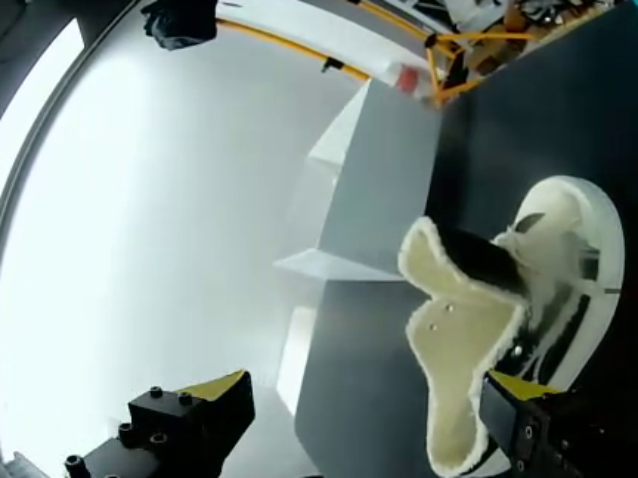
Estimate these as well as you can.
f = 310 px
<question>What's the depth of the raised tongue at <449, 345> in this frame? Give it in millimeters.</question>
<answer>205 mm.</answer>
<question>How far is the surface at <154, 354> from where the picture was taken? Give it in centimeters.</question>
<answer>133.4 cm.</answer>
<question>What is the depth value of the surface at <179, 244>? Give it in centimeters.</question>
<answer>146.9 cm.</answer>
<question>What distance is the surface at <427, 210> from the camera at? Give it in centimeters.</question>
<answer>43.2 cm.</answer>
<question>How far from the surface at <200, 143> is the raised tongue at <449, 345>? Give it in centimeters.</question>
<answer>167.4 cm.</answer>
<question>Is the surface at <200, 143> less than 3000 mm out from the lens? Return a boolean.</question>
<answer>True</answer>
